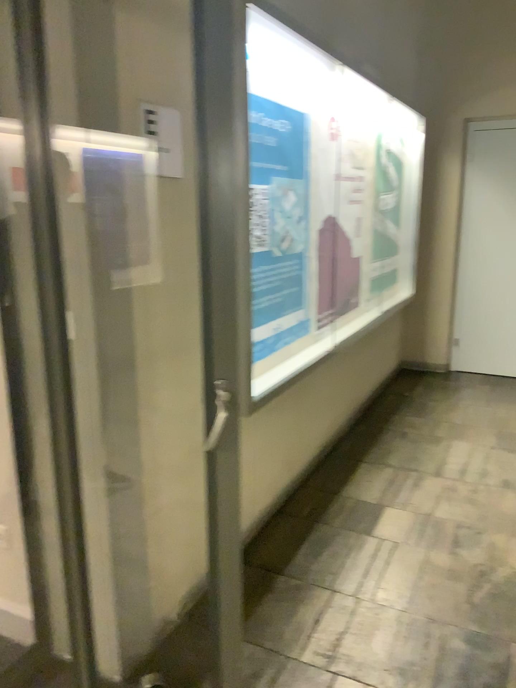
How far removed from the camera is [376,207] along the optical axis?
379 centimetres

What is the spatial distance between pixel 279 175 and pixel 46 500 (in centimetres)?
164

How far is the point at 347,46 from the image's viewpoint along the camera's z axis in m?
3.16

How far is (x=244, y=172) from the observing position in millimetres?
1396

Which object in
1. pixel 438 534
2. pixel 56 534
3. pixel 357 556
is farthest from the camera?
pixel 438 534

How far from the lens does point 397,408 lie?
14.3ft

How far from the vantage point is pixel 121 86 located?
1301 mm

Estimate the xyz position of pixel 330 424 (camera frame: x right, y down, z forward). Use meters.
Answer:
(0.45, 0.54, 3.49)

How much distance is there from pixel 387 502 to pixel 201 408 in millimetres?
1789

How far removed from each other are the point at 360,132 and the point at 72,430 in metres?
2.61

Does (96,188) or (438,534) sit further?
(438,534)

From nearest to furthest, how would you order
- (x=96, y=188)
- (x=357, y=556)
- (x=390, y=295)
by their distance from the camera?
(x=96, y=188), (x=357, y=556), (x=390, y=295)

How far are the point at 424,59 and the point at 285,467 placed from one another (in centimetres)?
391

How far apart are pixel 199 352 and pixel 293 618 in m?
1.19

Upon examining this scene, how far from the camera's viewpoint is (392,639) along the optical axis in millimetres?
2045

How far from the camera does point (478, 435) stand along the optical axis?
3.84 metres

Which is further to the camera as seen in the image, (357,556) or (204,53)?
(357,556)

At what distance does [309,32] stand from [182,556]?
2.39 metres

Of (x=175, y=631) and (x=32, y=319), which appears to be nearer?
(x=32, y=319)

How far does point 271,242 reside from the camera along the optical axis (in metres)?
2.43

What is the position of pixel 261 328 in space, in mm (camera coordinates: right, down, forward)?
(16, -36, 2400)

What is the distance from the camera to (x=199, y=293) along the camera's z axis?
1393mm

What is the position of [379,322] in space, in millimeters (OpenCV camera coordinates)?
(902, -103, 4234)
